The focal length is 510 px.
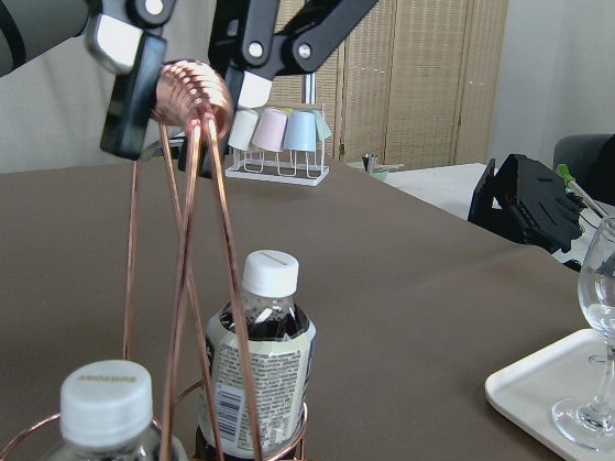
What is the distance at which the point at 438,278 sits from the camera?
74.5 centimetres

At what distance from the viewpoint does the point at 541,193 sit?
3.290 feet

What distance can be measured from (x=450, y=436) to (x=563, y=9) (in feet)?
9.75

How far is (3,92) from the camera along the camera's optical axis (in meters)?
1.67

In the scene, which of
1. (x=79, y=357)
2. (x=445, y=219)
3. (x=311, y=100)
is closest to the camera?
(x=79, y=357)

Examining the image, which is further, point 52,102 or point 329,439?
point 52,102

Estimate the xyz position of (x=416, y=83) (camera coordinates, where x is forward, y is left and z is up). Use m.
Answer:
(2.310, -0.501, 0.679)

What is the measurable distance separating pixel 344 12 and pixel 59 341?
0.53 m

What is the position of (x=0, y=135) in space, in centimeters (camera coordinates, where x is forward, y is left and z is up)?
(170.1, 100.9, 31.2)

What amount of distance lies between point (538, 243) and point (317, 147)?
22.33 inches

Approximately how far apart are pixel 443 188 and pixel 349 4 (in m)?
1.39

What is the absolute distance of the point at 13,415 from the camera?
18.57 inches

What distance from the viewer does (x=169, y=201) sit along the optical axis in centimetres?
104.1

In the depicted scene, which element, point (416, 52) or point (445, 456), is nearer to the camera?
point (445, 456)

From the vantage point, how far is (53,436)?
0.45m

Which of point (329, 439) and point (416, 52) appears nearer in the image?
point (329, 439)

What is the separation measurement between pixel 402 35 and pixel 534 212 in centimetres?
150.4

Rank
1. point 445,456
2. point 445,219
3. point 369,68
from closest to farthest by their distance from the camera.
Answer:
point 445,456 → point 445,219 → point 369,68

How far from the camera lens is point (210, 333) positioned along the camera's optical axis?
28.9 cm

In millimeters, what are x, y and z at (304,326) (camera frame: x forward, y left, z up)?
(293, 2, -55)

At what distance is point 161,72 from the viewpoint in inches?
5.97

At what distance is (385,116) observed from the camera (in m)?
2.31

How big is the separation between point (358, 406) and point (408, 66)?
6.668ft
